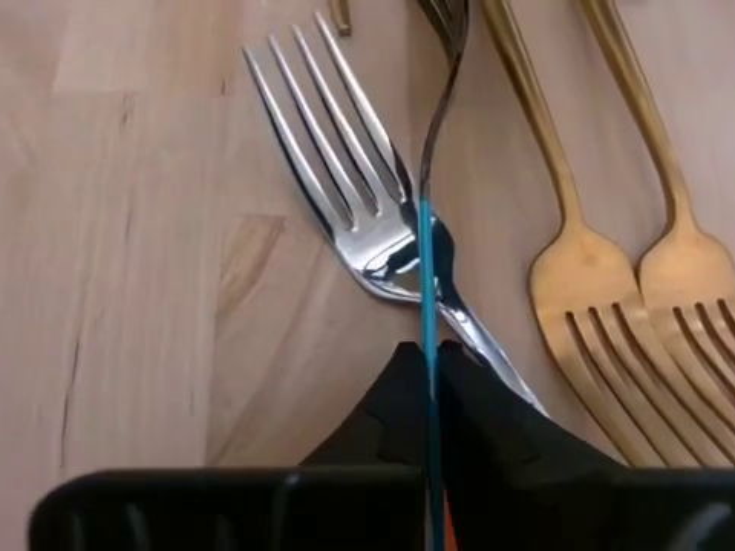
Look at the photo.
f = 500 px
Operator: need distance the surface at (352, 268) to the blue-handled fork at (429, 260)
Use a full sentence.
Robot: The vector from the surface at (352, 268) to the blue-handled fork at (429, 260) has a length of 1.7 cm.
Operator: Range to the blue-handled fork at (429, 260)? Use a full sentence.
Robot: The blue-handled fork at (429, 260) is at a depth of 11.1 cm.
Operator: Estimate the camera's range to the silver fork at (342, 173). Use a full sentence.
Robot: The range from the camera to the silver fork at (342, 173) is 11.8 cm.
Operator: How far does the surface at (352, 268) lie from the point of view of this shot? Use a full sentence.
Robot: From the lens, the surface at (352, 268) is about 11.1 cm away.
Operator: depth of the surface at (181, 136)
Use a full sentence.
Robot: The surface at (181, 136) lies at roughly 11.9 cm from the camera.
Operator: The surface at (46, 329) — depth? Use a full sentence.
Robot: The camera sees the surface at (46, 329) at a depth of 10.6 cm.
